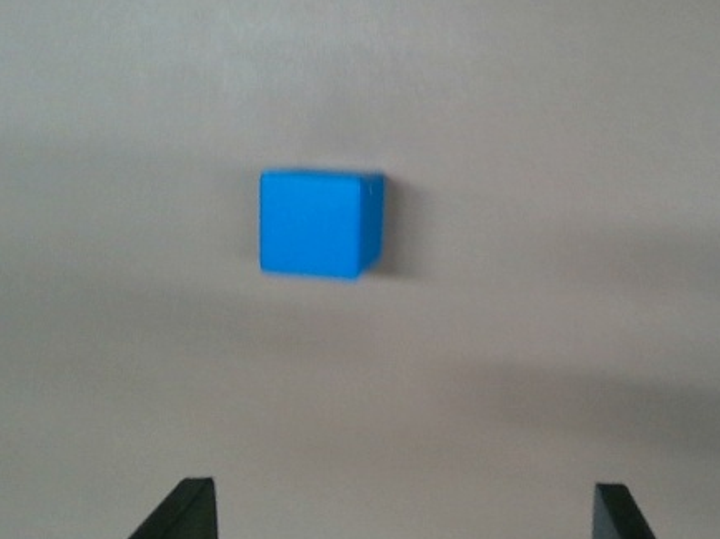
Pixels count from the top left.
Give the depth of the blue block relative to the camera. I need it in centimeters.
29.6 cm
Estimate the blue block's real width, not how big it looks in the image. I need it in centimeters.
6.0 cm
